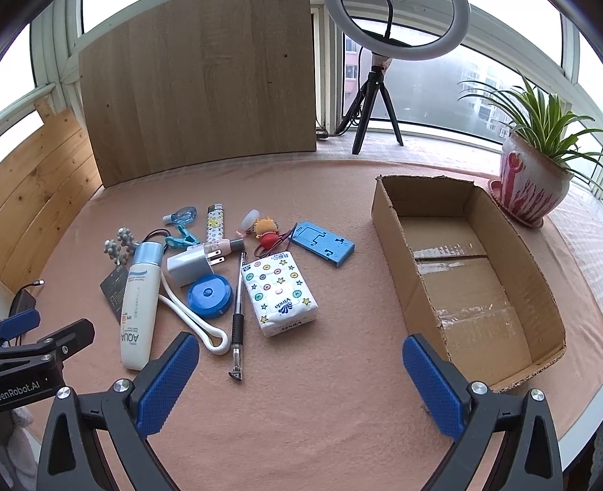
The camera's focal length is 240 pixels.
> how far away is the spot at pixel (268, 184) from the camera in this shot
0.375 m
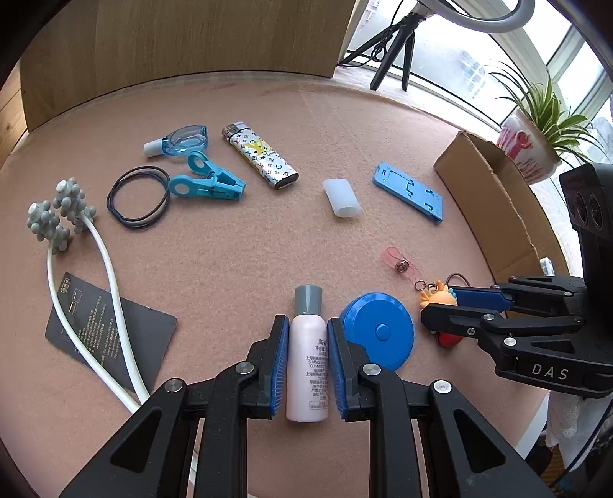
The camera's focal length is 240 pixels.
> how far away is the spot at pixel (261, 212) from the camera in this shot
0.149 m
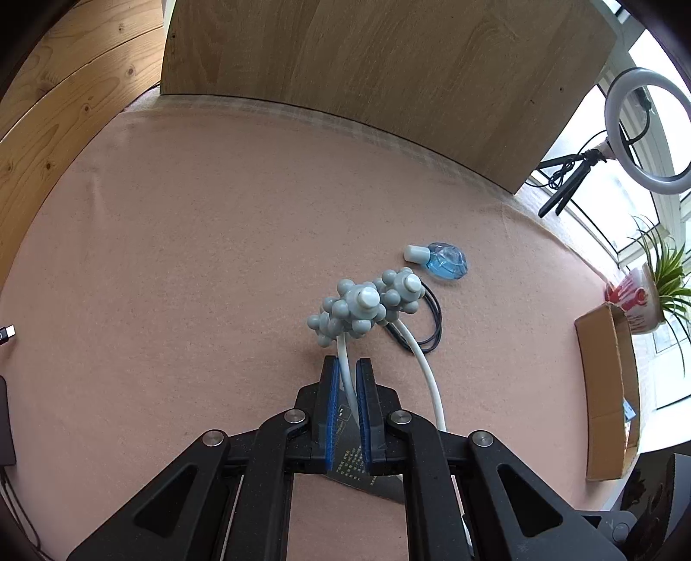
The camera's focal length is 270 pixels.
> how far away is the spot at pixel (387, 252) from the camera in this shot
0.192 m
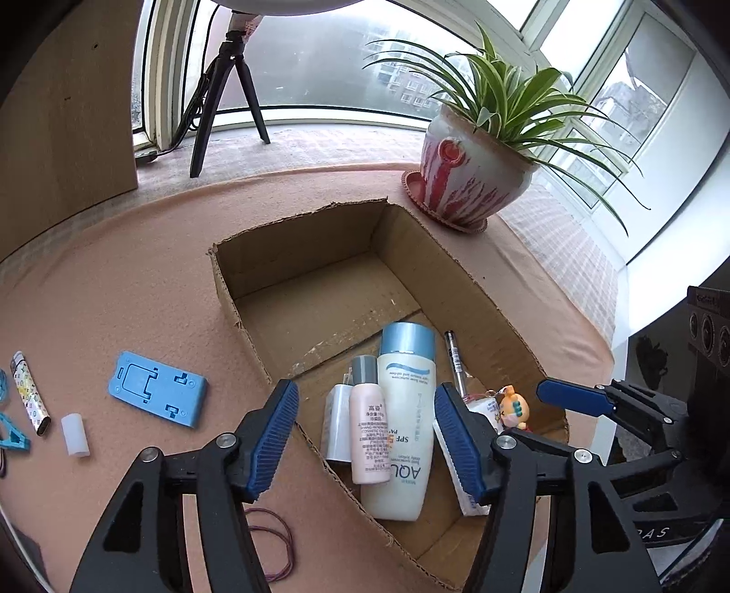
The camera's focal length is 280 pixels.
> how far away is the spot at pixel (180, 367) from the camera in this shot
0.160 m
